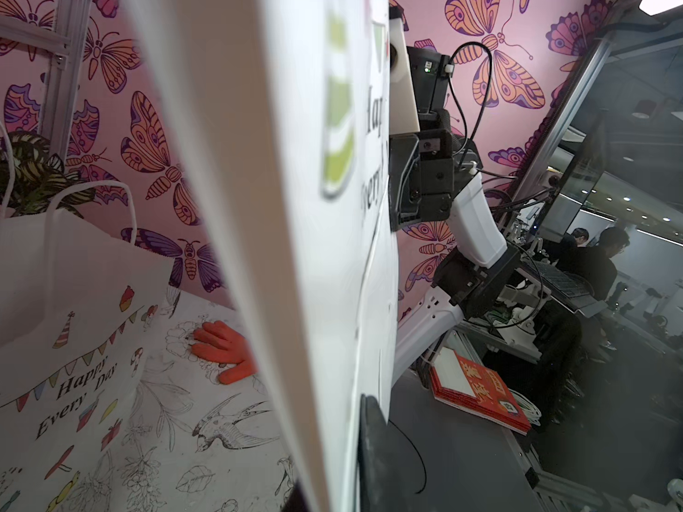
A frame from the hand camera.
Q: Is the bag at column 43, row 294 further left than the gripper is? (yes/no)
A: Yes.
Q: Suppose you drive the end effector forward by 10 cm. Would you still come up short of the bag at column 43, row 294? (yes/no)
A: Yes.
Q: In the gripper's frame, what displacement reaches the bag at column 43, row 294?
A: Left 35.4 cm / down 12.8 cm / forward 22.6 cm.
